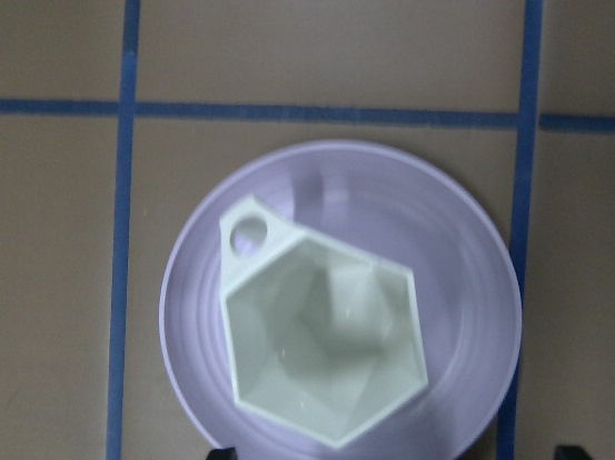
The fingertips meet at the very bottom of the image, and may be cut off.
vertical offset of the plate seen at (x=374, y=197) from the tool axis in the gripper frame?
8.4 cm up.
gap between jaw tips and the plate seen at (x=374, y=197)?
16.5 cm.
